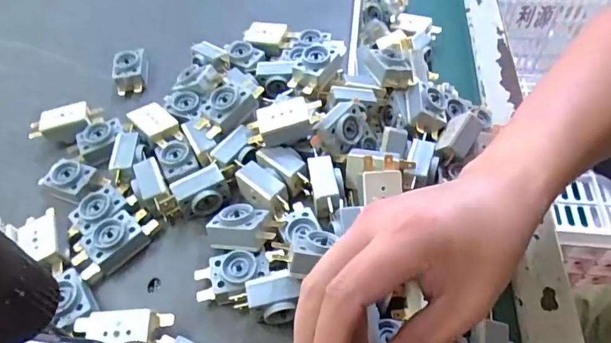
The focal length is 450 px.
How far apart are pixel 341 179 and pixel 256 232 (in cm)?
7.5

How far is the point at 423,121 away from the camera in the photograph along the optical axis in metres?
0.365

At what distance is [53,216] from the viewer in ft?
1.086

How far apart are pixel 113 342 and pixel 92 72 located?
28.4 cm

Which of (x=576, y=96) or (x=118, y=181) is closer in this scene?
(x=576, y=96)

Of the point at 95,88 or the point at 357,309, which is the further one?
the point at 95,88

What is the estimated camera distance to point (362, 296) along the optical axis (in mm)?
180

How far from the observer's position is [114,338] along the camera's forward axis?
26.9cm

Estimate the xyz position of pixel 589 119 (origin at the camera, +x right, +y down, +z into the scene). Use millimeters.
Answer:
(162, -30, 259)

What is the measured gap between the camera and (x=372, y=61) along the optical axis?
0.392m

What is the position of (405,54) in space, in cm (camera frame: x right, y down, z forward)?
(8.5, -10.0, 38.8)

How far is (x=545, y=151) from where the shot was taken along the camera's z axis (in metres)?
0.247

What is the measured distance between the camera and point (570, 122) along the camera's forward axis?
0.255 metres

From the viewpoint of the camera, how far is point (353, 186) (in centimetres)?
34.0

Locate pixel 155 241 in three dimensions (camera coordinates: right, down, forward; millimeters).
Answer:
(-110, 51, 334)

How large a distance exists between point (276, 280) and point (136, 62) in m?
0.262

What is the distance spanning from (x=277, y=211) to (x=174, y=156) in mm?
94

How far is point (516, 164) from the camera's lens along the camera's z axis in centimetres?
24.3

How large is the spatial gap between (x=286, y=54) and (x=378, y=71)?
0.087 metres

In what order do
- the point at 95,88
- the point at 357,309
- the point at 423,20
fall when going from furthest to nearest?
the point at 423,20 > the point at 95,88 > the point at 357,309

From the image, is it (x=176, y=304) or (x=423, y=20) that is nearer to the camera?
(x=176, y=304)

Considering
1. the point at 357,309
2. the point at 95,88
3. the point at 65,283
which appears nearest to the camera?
the point at 357,309

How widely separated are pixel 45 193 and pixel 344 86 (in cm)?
25.4
